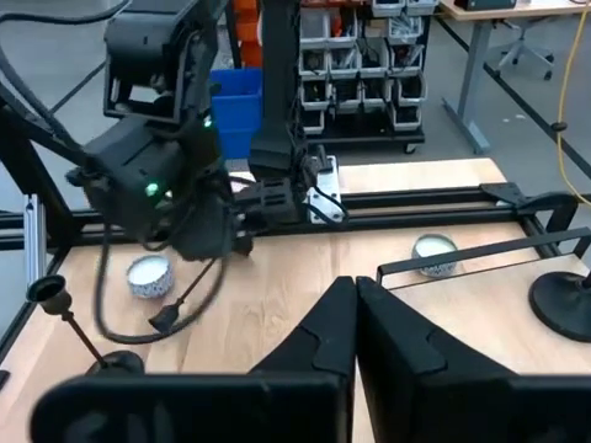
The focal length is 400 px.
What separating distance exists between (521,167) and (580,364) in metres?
2.198

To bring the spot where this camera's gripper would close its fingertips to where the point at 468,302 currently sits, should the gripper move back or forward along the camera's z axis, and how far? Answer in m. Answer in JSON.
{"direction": "forward", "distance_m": 0.230}

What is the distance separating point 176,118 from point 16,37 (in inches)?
226.52

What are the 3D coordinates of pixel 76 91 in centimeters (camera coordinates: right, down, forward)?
(-180.6, -107.5, 335.0)

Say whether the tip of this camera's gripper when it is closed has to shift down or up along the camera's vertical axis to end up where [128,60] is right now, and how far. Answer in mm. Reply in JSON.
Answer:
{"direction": "up", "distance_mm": 143}

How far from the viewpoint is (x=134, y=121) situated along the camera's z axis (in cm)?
32.4

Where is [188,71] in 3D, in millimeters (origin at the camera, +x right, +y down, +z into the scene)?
(-84, -118, 317)

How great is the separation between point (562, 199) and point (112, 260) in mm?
702

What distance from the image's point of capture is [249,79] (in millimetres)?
2357

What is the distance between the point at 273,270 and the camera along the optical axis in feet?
1.923

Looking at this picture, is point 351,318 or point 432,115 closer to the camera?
point 351,318

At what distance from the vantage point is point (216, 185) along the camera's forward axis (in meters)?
0.391

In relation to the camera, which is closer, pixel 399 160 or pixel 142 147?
pixel 142 147

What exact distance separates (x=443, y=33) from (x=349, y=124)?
234.2 cm

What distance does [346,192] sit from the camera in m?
0.701

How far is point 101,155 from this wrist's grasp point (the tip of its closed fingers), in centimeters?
25.2

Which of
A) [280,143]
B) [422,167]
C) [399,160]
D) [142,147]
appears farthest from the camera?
[399,160]

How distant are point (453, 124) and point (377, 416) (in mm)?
2716

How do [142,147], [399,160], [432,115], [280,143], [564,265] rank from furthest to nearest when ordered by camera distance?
[432,115] → [399,160] → [280,143] → [564,265] → [142,147]

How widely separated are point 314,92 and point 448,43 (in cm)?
221.2

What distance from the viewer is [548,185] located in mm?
2046

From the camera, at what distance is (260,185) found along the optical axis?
0.445 metres

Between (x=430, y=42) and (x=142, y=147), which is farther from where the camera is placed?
(x=430, y=42)

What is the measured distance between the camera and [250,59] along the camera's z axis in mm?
2586

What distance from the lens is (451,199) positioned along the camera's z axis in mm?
655

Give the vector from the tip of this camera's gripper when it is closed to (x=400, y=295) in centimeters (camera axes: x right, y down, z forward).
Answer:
(7.9, 4.7, 24.2)

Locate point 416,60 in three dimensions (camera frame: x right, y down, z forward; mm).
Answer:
(636, -841, 2053)
